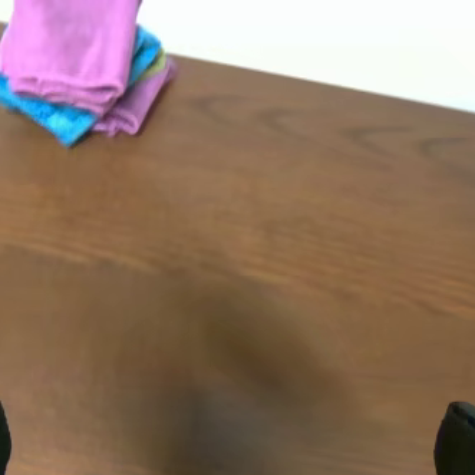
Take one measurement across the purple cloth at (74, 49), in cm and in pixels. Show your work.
True size ≈ 12.0 cm
Endpoints: (2, 38), (130, 59)
Apparent size = sqrt((130 - 2)^2 + (59 - 38)^2) = 130 px
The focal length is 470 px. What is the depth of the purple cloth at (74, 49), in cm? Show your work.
Depth = focal length * true size / apparent size = 470 * 12.0 / 130 = 43.4 cm
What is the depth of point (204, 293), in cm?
41.1
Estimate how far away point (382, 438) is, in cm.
36.1
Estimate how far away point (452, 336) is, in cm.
42.8
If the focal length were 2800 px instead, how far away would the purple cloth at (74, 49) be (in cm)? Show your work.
Depth = focal length * true size / apparent size = 2800 * 12.0 / 130 = 258.5 cm
